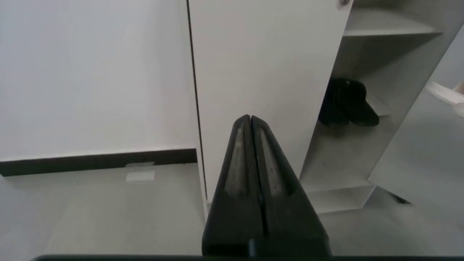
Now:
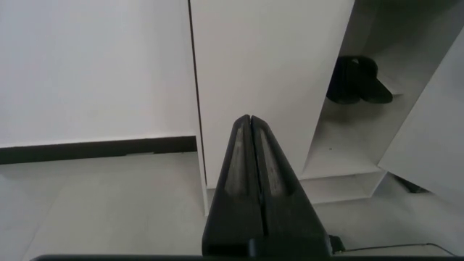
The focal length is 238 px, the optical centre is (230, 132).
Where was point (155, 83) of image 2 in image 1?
[158, 100]
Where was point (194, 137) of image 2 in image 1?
[195, 149]
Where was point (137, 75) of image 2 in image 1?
[141, 93]
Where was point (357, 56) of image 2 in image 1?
[347, 79]
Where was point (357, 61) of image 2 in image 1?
[348, 82]
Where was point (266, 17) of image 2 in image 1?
[262, 54]
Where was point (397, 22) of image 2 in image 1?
[385, 47]
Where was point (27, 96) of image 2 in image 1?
[36, 112]
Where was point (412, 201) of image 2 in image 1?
[401, 212]
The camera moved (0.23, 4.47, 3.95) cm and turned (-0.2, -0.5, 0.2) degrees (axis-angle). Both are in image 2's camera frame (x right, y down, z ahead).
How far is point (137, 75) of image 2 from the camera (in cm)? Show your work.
Same point in image 1: (141, 93)
Lens distortion: small
Corrected for the turn = (141, 93) rotated by (0.2, 0.5, -0.2) degrees = (143, 93)
Parallax in y = 93 - 75 = 18 px
Pixels from centre = 93 - 132 = -39 px
Depth = (focal length * move down - pixels from centre * move ahead) / parallax = (238 * 4.47 - (-39) * 3.95) / 18 = (1063.86 - (-154.05)) / 18 = 1217.91 / 18 = 67.7 cm
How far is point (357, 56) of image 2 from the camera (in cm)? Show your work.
Same point in image 1: (347, 79)
Lens distortion: small
Corrected for the turn = (347, 79) rotated by (0.2, 0.5, -0.2) degrees = (349, 77)
Parallax in y = 77 - 56 = 21 px
Pixels from centre = 77 - 132 = -55 px
Depth = (focal length * move down - pixels from centre * move ahead) / parallax = (238 * 4.47 - (-55) * 3.95) / 21 = (1063.86 - (-217.25)) / 21 = 1281.11 / 21 = 61.0 cm
